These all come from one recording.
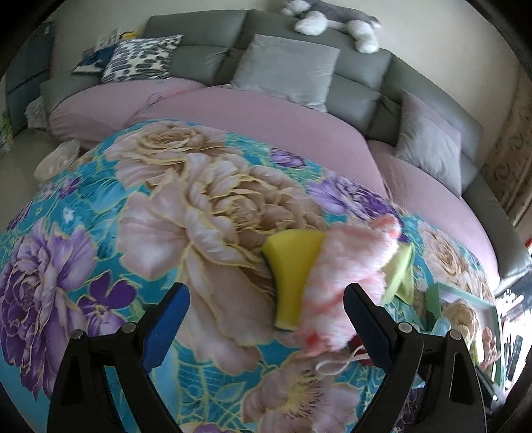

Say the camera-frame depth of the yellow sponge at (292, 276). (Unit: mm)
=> 173 millimeters
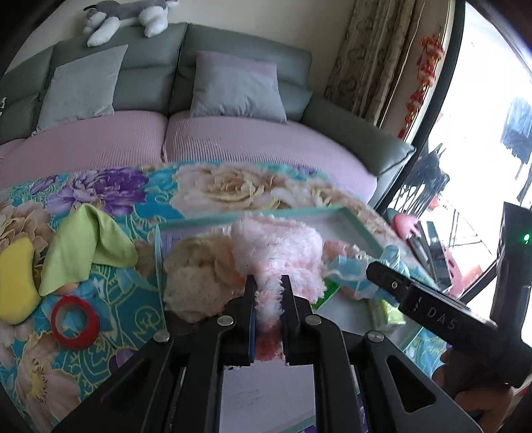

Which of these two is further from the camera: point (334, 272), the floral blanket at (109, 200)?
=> the floral blanket at (109, 200)
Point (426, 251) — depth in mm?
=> 331 millimeters
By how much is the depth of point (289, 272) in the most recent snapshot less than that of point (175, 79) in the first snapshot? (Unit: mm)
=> 602 millimeters
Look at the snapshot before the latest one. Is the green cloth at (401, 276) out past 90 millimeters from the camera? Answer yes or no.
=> yes
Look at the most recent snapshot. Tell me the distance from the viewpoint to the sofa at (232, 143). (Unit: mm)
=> 509 millimeters
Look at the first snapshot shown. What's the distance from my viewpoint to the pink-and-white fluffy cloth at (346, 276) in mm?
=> 144 millimeters
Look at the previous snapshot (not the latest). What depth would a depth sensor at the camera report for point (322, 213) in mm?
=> 287 millimeters
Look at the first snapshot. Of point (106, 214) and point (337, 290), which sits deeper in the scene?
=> point (106, 214)
